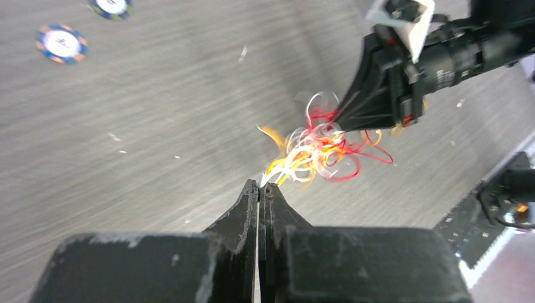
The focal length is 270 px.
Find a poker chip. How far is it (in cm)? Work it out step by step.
Pixel: (62, 44)
Endpoints: (55, 61), (67, 26)
Size in the image = √((67 - 55)² + (61 - 26)²) = 37 px
Physical size ≈ 4.0 cm
Depth = focal length × physical size / size in the image = 270 × 4.0 / 37 = 29.2 cm
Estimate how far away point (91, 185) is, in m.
0.27
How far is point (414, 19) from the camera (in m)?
0.22
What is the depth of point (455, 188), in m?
0.49
